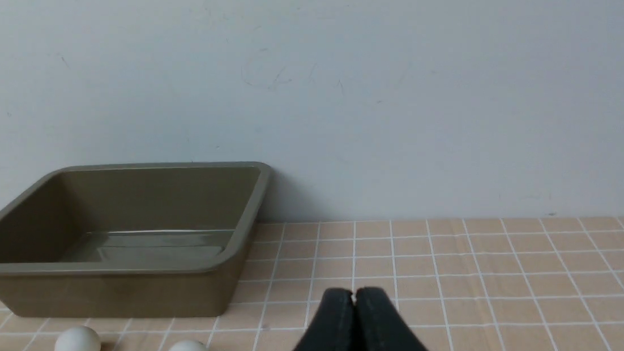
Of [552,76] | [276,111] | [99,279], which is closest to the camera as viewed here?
[99,279]

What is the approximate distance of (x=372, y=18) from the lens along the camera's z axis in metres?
0.562

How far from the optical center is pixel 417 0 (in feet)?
1.794

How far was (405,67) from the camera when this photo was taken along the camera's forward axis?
0.584m

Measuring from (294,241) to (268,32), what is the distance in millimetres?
259

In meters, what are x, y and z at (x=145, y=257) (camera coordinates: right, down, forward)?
(-0.210, 0.105, 0.661)

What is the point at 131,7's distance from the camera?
23.32 inches

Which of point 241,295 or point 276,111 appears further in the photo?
point 276,111

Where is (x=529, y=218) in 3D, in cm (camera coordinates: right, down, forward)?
(28.1, 5.5, 65.0)

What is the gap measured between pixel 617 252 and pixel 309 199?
376 millimetres

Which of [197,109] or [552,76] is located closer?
[552,76]

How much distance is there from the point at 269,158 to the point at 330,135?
87 mm

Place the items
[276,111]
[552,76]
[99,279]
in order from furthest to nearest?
[276,111], [552,76], [99,279]

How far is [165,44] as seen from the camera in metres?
0.609

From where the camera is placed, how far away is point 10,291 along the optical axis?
548mm

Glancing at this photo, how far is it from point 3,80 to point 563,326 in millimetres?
701

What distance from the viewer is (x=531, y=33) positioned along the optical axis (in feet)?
1.795

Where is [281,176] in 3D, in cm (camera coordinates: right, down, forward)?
(-4.0, 0.1, 67.8)

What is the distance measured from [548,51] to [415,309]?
1.031 feet

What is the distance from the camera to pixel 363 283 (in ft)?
1.883

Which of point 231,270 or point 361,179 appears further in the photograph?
point 361,179

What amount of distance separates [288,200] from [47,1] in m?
0.363

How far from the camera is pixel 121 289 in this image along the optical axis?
528mm
